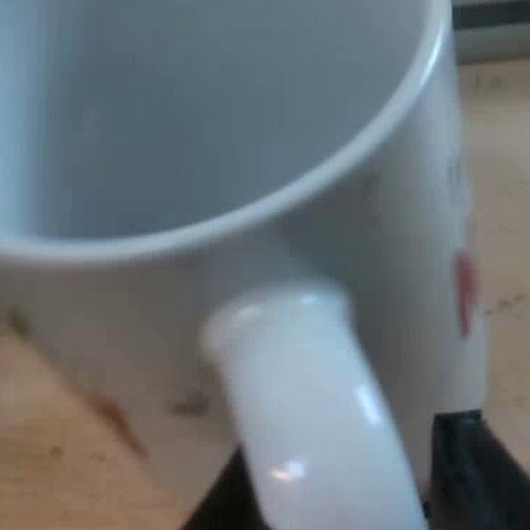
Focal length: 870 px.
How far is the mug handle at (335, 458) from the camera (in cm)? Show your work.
Actual span ~ 1.7 cm
Opposite edges: (254, 488), (398, 437)
Span in pixels = sqrt((398 - 254)**2 + (488 - 437)**2) = 153 px
Distance = focal length * actual span / span in pixels = 870 * 1.7 / 153 = 9.7 cm
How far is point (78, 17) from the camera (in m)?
0.15
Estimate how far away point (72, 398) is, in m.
0.21
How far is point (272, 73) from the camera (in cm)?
16.3
